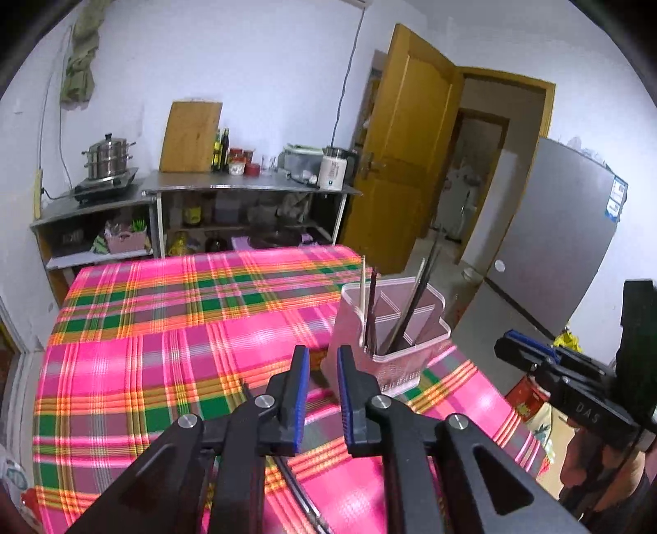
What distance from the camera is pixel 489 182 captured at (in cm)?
231.9

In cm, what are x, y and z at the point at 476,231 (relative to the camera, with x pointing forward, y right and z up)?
(263.0, 184.4, 68.4)

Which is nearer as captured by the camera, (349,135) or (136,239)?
(136,239)

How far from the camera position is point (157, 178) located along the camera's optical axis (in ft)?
3.354

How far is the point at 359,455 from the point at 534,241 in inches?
46.94

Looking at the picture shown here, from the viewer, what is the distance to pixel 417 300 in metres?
0.306

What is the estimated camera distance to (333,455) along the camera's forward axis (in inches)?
10.02

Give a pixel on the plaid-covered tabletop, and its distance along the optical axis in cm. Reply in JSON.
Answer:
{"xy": [173, 329], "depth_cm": 35.2}

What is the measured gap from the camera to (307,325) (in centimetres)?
43.5

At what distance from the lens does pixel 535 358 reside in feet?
0.429

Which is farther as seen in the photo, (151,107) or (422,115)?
(422,115)

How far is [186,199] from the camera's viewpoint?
123.4cm

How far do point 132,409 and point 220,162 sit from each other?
144.5cm

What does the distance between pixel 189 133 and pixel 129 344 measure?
1340 millimetres

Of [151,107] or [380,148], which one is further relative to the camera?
[380,148]

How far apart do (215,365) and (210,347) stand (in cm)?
3.5

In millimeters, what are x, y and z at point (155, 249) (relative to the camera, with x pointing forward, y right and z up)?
(1021, -835, 186)

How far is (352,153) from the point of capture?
49.62 inches
